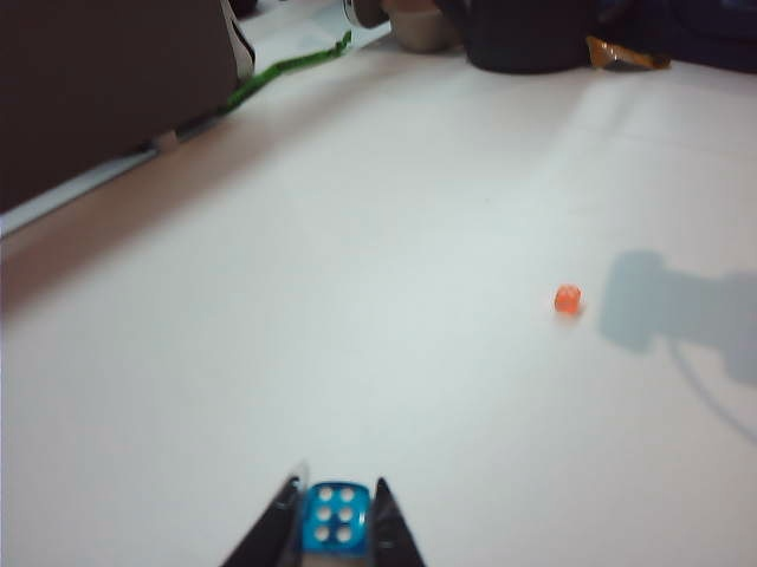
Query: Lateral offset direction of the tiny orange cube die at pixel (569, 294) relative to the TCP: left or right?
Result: right
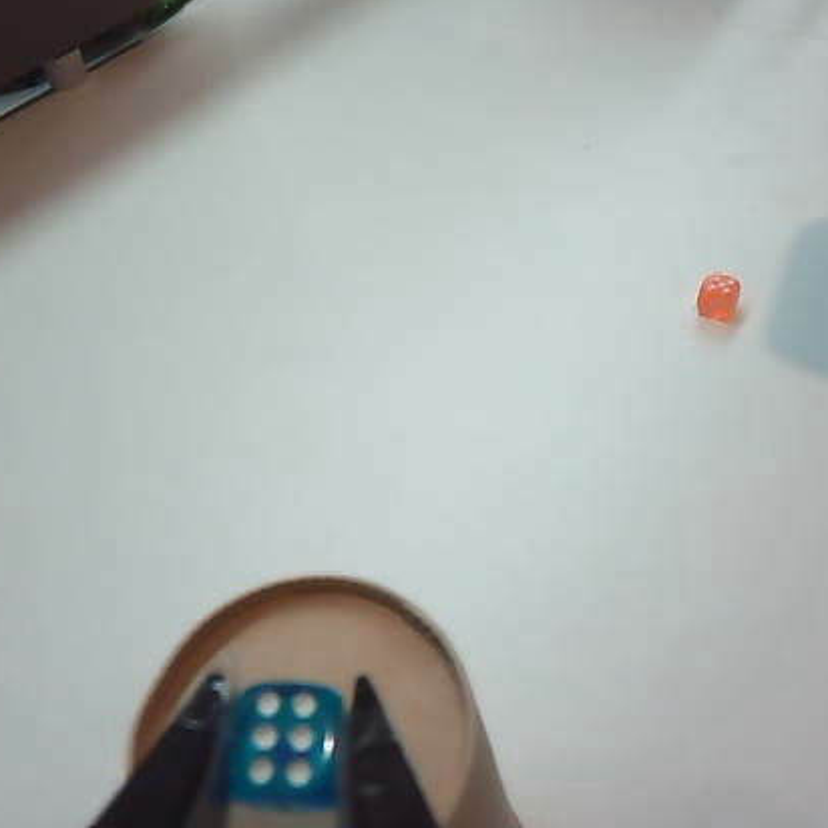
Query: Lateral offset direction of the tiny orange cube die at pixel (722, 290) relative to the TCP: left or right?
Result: right
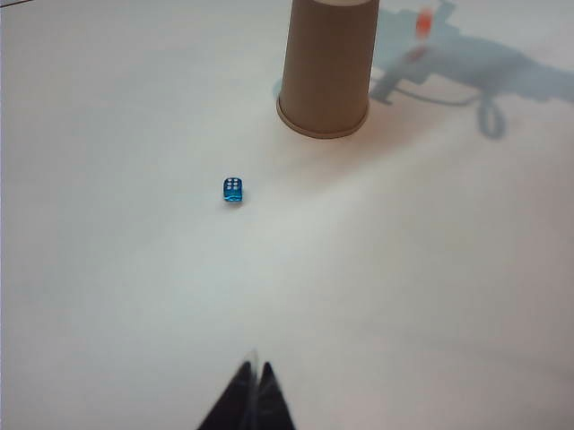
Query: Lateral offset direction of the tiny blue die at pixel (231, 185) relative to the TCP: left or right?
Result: left
